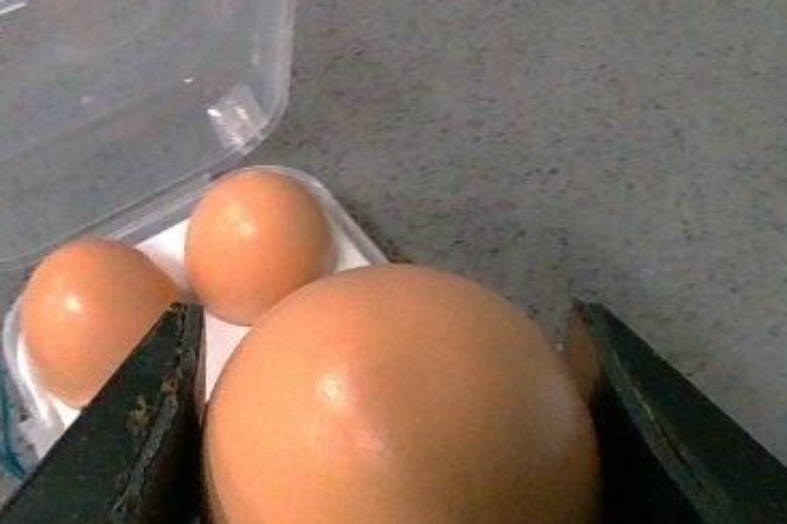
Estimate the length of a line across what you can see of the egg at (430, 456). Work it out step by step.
Physical size ≈ 3.7 cm
Endpoints: (204, 456), (597, 456)
Size in the image = 597 - 204 = 393 px
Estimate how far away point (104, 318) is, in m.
0.206
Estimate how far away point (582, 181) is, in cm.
30.3
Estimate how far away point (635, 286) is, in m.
0.271
